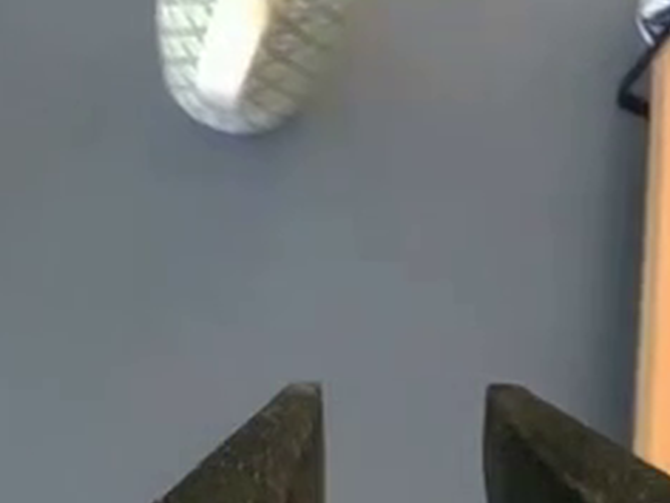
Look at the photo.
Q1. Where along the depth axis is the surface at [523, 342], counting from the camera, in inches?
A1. 15.2 in

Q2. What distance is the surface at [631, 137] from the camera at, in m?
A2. 0.462 m

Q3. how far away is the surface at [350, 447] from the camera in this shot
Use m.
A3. 0.344 m

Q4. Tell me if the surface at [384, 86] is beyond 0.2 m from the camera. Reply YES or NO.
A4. YES

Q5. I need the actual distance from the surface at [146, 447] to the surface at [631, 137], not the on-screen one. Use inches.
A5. 11.2 in

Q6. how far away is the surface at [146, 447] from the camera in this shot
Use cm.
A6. 32.5 cm

